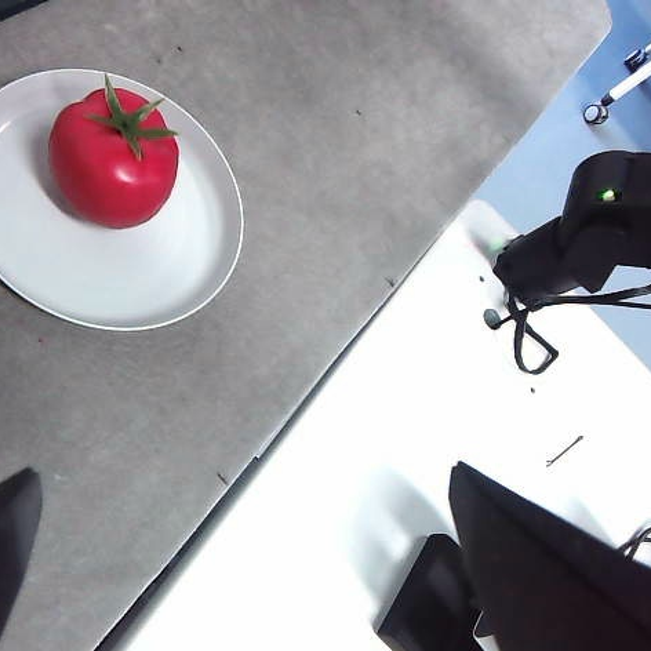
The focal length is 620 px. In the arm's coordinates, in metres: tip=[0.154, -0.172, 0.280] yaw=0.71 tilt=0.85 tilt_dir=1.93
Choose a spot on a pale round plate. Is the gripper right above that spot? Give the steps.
Pale round plate: pixel (149, 275)
Where the gripper would land: (74, 568)
Gap right in the picture ≈ 0.027 m
Gap up in the picture ≈ 0.183 m
Picture right, in the arm's axes = (cos(yaw), sin(yaw)) = (cos(0.71), sin(0.71)) = (0.758, 0.652)
Picture up, in the arm's axes = (-sin(yaw), cos(yaw)) = (-0.652, 0.758)
Move = gap right × picture right + gap up × picture up = 0.027 × (0.758, 0.652) + 0.183 × (-0.652, 0.758) = (-0.099, 0.156) m
Goal = tip + move = (0.154, -0.172) + (-0.099, 0.156) = (0.055, -0.016) m
Length of the move = √((-0.099)² + 0.156²) = 0.185 m
Lined up (within 0.02 m)? 0.185 ≥ 0.02, so no
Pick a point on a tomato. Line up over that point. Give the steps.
Tomato: pixel (113, 152)
Where the gripper would land: (74, 568)
Gap right in the picture ≈ -0.012 m (as if seen from straight overhead; perspective puts the point's pixel right of the landing spot)
Gap up in the picture ≈ 0.220 m
Picture right, in the arm's axes = (cos(yaw), sin(yaw)) = (cos(0.71), sin(0.71)) = (0.758, 0.652)
Picture up, in the arm's axes = (-sin(yaw), cos(yaw)) = (-0.652, 0.758)
Move = gap right × picture right + gap up × picture up = -0.012 × (0.758, 0.652) + 0.220 × (-0.652, 0.758) = (-0.153, 0.159) m
Goal = tip + move = (0.154, -0.172) + (-0.153, 0.159) = (0.001, -0.013) m
Length of the move = √((-0.153)² + 0.159²) = 0.221 m
Lined up to begin with (within 0.02 m)? 0.221 ≥ 0.02, so no
